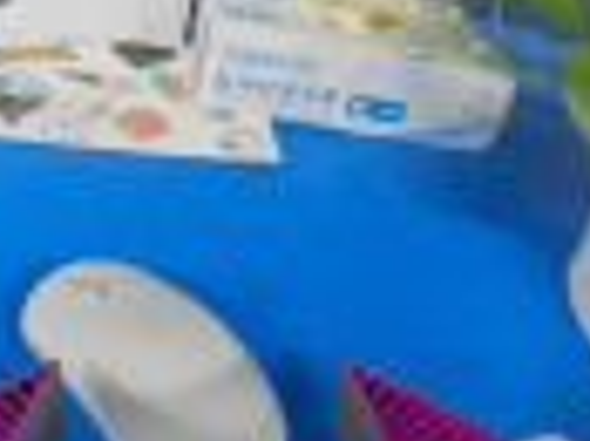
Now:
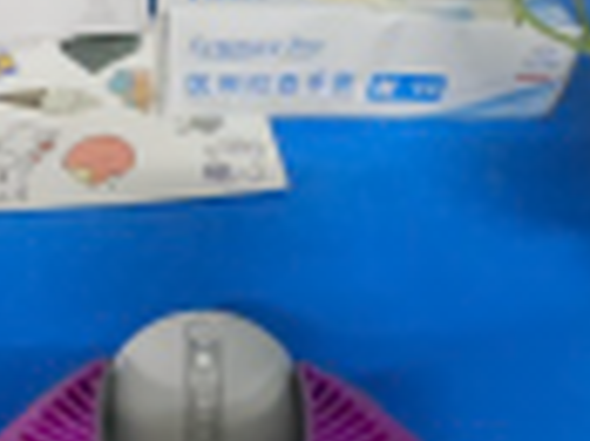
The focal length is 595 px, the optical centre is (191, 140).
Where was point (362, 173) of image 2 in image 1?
[336, 164]
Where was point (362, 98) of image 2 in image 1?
[342, 112]
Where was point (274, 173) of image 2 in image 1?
[271, 153]
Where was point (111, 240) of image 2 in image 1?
[149, 176]
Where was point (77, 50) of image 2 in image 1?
[125, 53]
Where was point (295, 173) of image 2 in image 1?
[287, 157]
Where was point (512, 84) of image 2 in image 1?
[458, 118]
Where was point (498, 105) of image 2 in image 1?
[447, 135]
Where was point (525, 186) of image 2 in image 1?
[461, 193]
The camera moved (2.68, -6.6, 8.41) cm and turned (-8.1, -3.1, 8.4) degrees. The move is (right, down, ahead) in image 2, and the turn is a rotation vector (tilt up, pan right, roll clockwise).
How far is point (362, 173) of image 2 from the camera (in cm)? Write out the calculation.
In image 1: (336, 164)
Lens distortion: small
With the camera's turn undone = (336, 164) rotated by (8.1, 3.1, -8.4) degrees = (367, 55)
Shift in y = 55 − 173 = -118 px
Pixels from centre = 55 − 140 = -85 px
Depth = (focal length × move down − pixels from centre × move ahead) ÷ shift = (595 × (-6.6) − (-85) × 8.41) ÷ (-118) = (-3927 − (-714.85)) ÷ (-118) = -3212.15 ÷ (-118) = 27.2 cm
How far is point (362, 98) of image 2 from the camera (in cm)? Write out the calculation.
In image 1: (342, 112)
Lens distortion: small
With the camera's turn undone = (342, 112) rotated by (8.1, 3.1, -8.4) degrees = (368, 1)
Shift in y = 1 − 98 = -97 px
Pixels from centre = 1 − 140 = -139 px
Depth = (focal length × move down − pixels from centre × move ahead) ÷ shift = (595 × (-6.6) − (-139) × 8.41) ÷ (-97) = (-3927 − (-1168.99)) ÷ (-97) = -2758.01 ÷ (-97) = 28.4 cm
